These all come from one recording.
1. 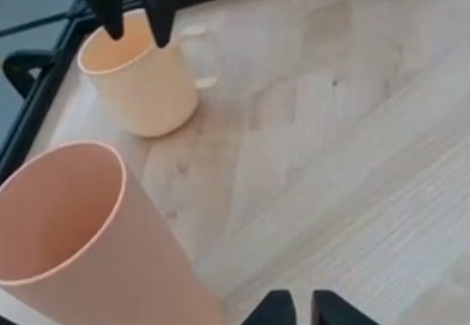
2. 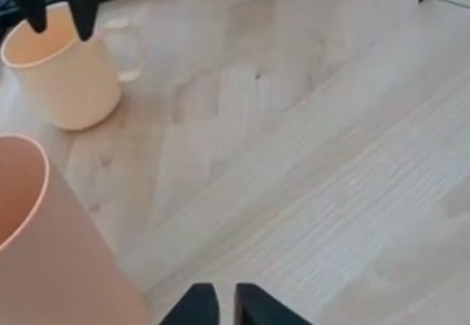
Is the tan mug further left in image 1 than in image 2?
no
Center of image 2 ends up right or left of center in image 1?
right
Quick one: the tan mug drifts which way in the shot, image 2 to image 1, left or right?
right
